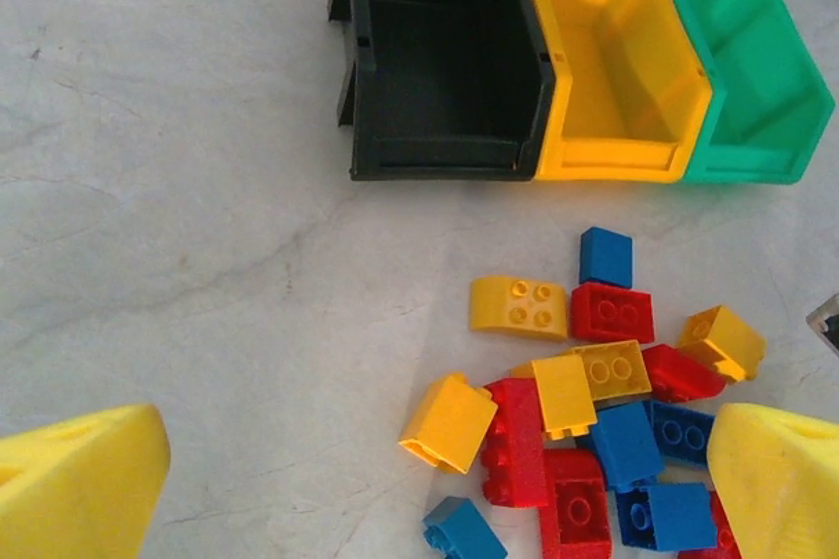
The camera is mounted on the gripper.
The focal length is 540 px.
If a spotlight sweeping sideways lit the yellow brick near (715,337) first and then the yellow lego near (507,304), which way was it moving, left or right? Left.
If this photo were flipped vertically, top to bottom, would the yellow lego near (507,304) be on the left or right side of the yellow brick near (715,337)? Left.
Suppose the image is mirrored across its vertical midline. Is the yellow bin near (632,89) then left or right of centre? Left.
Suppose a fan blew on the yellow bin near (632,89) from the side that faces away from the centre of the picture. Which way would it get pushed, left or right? Left.
